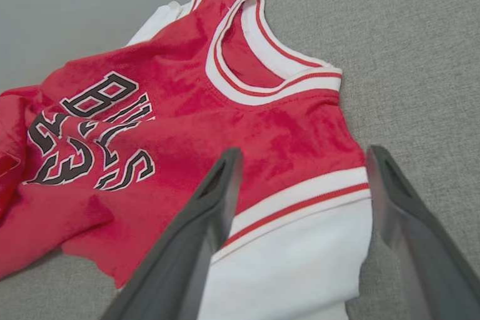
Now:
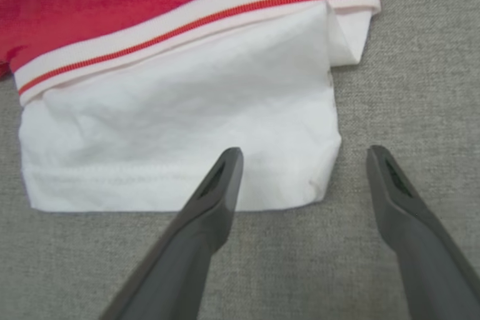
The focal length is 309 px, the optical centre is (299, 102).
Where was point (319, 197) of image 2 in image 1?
out of view
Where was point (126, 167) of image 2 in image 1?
out of view
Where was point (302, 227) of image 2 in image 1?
out of view
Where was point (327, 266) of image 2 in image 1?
out of view
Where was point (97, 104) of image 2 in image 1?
hidden
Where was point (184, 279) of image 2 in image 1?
on the gripper
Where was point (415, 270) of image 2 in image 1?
on the gripper
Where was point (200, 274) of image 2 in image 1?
on the gripper
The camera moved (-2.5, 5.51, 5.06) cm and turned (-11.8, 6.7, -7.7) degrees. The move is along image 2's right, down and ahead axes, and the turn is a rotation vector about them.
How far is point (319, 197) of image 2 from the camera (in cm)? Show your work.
Match in image 1: out of view, so can't triangulate
Depth ≈ 10.0 cm
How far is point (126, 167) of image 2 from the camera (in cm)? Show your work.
Match in image 1: out of view, so can't triangulate
Depth ≈ 11.2 cm
